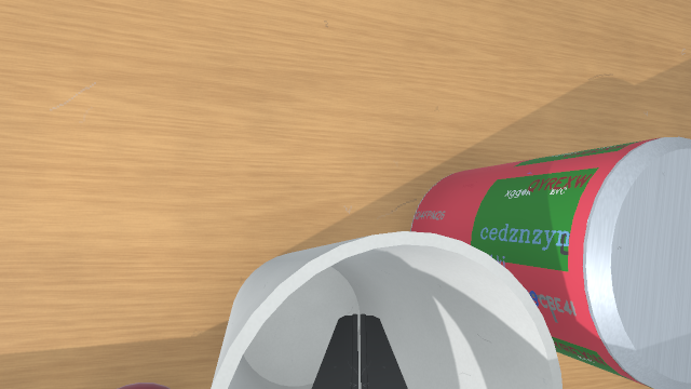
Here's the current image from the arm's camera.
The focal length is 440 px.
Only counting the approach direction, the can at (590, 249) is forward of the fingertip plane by 0.5 in.
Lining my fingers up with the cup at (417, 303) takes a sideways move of 0.8 in to the right.
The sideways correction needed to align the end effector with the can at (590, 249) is 2.4 in to the right.
